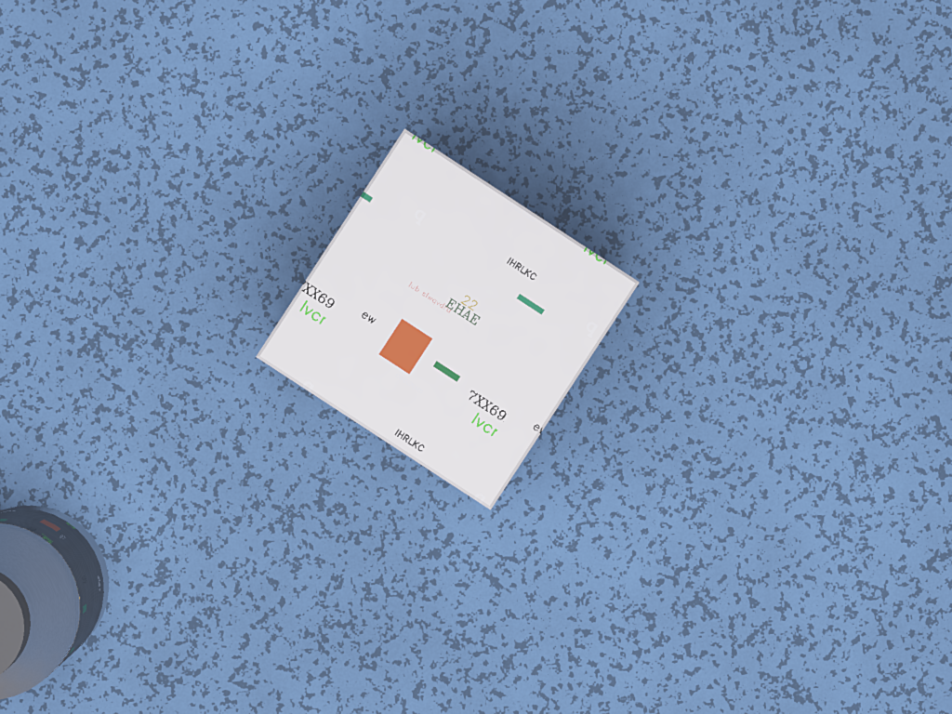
Input: Looking at this photo, what's the depth of the box at 447,319?
Output: 35.3 inches
Input: Work out how far point 450,366 is from the camera's viewpoint.
Output: 35.3 inches
Input: Please tell me the depth of point 527,363 as seen from the camera.
Output: 35.3 inches
Input: Tell me how far into the scene point 763,15 sits, measured from the camera.
Output: 40.0 inches
Input: What's the z-distance of point 733,222 from the camera?
Output: 40.1 inches
Input: So how far away from us is point 690,348 in this picture?
Output: 40.1 inches
